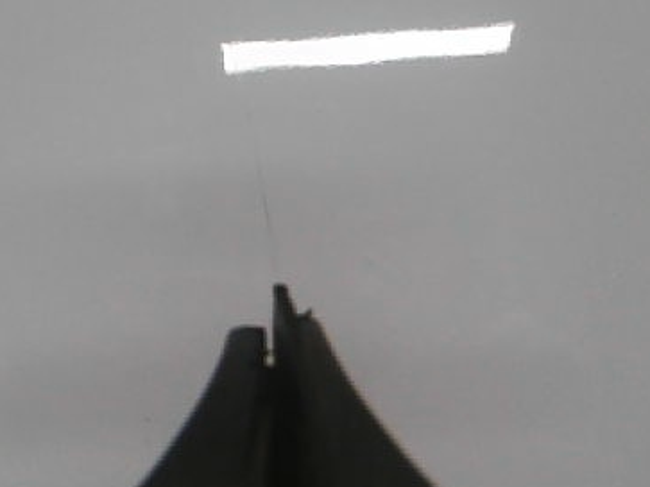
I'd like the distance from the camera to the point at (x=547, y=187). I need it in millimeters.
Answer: 314 mm
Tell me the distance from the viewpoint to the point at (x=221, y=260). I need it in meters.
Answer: 0.314 m
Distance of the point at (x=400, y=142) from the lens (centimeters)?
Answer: 31.0 cm
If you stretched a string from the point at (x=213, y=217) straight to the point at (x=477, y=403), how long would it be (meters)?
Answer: 0.114 m
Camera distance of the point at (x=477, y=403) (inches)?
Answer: 12.8 in
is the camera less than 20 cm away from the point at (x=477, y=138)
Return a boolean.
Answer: false
